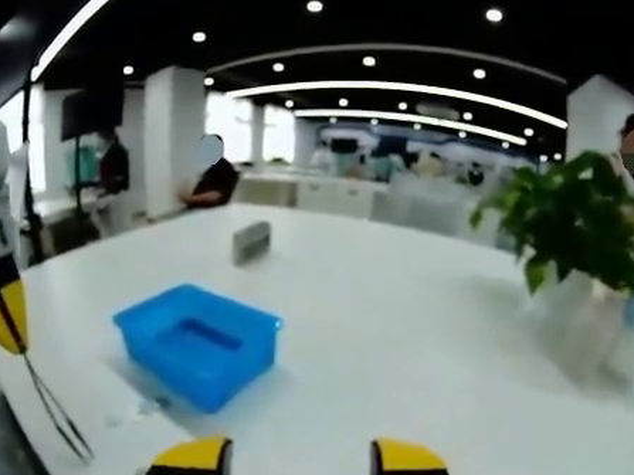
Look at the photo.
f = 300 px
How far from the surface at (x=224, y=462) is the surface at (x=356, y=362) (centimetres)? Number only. 27.8
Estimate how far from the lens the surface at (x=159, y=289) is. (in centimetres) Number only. 46.8
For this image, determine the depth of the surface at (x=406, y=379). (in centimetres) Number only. 30.1
